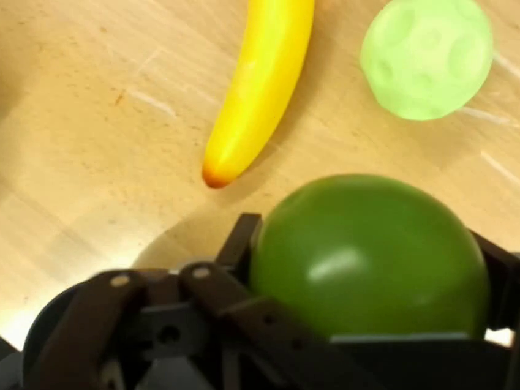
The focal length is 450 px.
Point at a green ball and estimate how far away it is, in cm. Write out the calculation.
Position in the image: (425, 56)
Edges: (360, 60), (492, 60)
Size in the image = 492 - 360 = 132 px
Physical size ~ 7.0 cm
Distance = focal length * physical size / size in the image = 450 * 7.0 / 132 = 23.9 cm
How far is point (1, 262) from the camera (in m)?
0.385
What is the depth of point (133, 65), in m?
0.328
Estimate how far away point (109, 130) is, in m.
0.340
